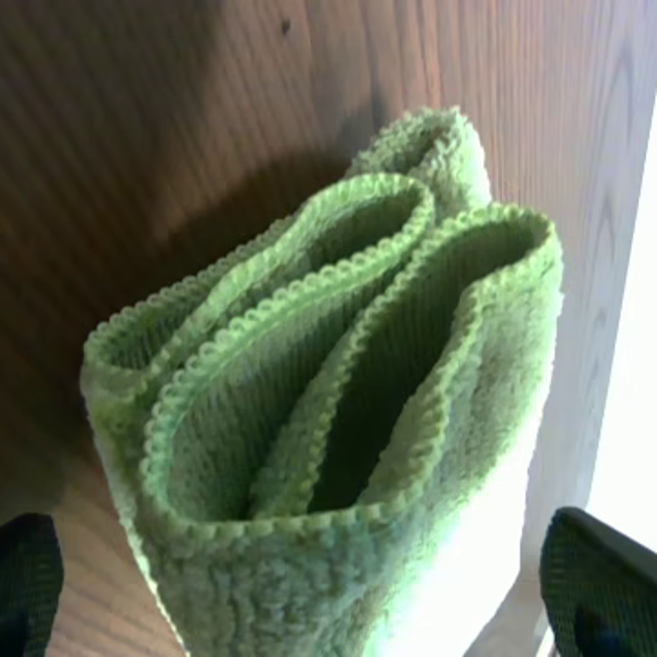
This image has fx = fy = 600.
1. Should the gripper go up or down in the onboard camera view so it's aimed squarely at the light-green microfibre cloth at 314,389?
In this camera frame, the fingers aim at the light-green microfibre cloth at 314,389 once they move up.
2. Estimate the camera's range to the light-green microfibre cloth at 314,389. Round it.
The depth of the light-green microfibre cloth at 314,389 is 9 cm.
